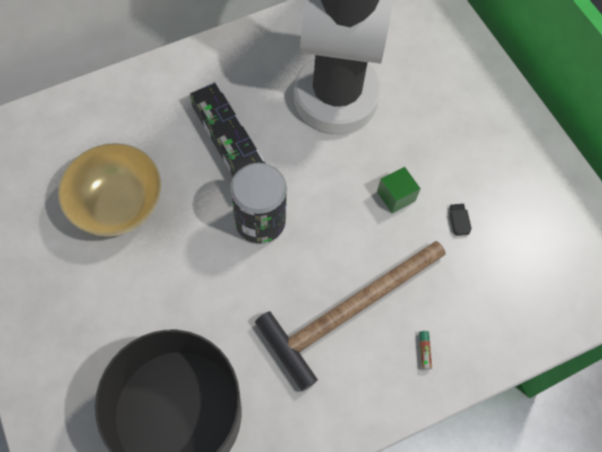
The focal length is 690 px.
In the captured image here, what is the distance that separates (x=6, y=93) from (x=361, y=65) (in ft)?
1.983

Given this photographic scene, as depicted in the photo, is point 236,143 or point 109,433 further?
point 236,143

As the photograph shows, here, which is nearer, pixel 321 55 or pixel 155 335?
pixel 155 335

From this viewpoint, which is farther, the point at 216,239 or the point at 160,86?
the point at 160,86

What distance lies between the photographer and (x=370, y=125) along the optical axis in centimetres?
107.1

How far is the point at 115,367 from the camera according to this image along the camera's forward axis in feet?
2.710

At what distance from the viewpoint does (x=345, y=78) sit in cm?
97.8

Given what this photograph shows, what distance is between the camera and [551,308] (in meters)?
0.957

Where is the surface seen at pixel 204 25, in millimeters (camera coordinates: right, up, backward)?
(-171, 356, -1217)

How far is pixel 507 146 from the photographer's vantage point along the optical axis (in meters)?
1.062

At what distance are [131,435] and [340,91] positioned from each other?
55.5cm

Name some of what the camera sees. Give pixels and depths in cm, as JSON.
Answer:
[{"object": "plug", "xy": [460, 220], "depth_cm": 99.6}, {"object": "cube", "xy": [398, 189], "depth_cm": 97.9}, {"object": "can", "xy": [259, 203], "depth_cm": 88.7}, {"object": "box", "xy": [224, 128], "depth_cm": 101.6}]

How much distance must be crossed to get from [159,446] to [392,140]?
0.555 m

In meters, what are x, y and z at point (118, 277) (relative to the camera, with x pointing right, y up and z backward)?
(-0.256, -0.072, -0.954)

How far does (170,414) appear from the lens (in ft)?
2.874

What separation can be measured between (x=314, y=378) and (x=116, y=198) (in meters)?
0.390

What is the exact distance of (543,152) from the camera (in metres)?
1.060

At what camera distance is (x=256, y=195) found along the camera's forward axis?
891 millimetres
